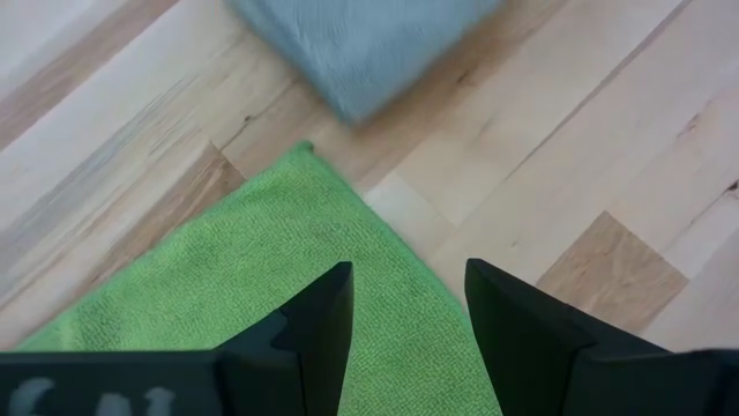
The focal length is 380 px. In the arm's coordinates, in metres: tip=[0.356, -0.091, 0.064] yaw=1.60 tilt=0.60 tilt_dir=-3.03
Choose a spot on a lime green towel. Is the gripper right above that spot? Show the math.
Lime green towel: at (255, 266)
Spot straight below the gripper: (403, 289)
Gap right in the picture ≈ -0.073 m
Gap up in the picture ≈ 0.012 m
Picture right, in the arm's axes = (cos(yaw), sin(yaw)) = (cos(1.60), sin(1.60)) = (-0.029, 1.000)
Picture up, in the arm's axes = (-sin(yaw), cos(yaw)) = (-1.000, -0.029)
Move = gap right × picture right + gap up × picture up = -0.073 × (-0.029, 1.000) + 0.012 × (-1.000, -0.029) = (-0.010, -0.073) m
Target = tip + move = (0.356, -0.091) + (-0.010, -0.073) = (0.346, -0.164) m
Length of the move = √((-0.010)² + (-0.073)²) = 0.074 m
Lined up (within 0.02 m)? 0.074 ≥ 0.02, so no
